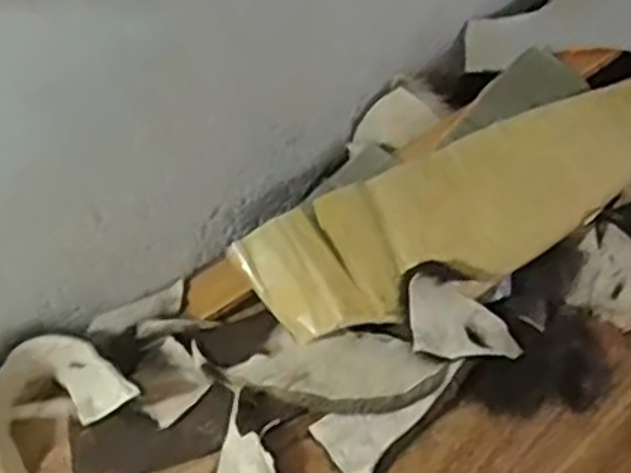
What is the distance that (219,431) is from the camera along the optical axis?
2.060 feet

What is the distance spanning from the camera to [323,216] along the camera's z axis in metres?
0.718

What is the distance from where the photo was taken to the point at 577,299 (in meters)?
0.701

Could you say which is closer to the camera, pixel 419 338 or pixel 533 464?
pixel 533 464

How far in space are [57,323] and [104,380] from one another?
7.4cm

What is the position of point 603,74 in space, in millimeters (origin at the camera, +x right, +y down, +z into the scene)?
(268, -151, 778)

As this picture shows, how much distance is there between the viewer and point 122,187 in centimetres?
64.5

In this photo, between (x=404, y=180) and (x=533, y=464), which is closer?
(x=533, y=464)

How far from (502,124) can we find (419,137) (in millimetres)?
76

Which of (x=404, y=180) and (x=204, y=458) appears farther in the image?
(x=404, y=180)

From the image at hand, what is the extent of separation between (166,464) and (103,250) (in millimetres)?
174

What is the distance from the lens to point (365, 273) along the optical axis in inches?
27.44

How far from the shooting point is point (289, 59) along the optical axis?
0.749 metres

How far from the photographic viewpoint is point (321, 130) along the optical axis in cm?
78.7

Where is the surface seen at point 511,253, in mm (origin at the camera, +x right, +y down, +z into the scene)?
(162, 14, 692)

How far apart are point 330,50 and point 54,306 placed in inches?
13.36

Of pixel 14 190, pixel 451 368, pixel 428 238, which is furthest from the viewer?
pixel 428 238

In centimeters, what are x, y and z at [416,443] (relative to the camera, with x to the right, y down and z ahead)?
(7.4, 15.2, 61.6)

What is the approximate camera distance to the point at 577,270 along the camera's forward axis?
0.726 m

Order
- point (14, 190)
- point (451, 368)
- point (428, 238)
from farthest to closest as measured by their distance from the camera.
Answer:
1. point (428, 238)
2. point (451, 368)
3. point (14, 190)

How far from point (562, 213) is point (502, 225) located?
0.182ft

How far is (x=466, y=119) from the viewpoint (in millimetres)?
766

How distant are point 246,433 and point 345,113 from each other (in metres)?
0.338
